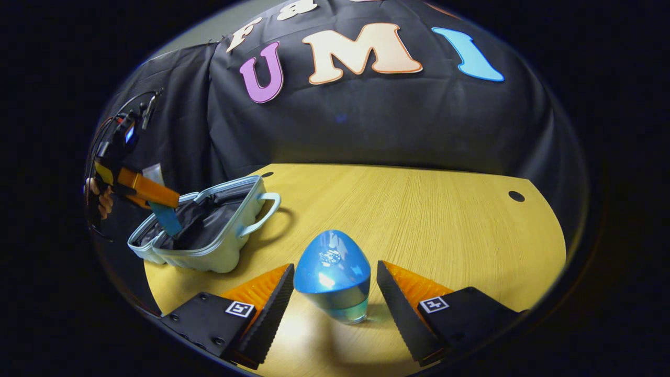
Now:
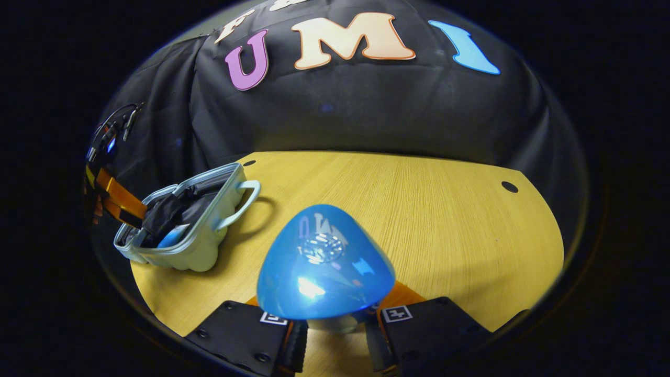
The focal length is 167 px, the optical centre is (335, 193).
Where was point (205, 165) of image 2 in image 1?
[223, 173]
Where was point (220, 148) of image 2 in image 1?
[238, 158]
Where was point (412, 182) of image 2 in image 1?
[421, 194]
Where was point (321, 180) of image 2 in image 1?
[336, 193]
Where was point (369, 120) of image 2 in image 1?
[381, 134]
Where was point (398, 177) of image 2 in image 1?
[407, 190]
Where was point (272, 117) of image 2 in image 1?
[289, 131]
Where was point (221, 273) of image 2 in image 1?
[241, 274]
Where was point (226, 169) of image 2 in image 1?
[246, 181]
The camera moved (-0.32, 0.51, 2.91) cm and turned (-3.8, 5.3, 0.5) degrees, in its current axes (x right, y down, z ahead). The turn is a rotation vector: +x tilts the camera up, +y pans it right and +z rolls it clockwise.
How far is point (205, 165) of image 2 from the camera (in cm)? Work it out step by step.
Match in image 1: (223, 173)
Lens distortion: too large to triangulate
Estimated depth ≈ 83.1 cm
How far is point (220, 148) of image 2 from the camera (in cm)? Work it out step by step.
Match in image 1: (238, 158)
Lens distortion: too large to triangulate
Estimated depth ≈ 76.3 cm
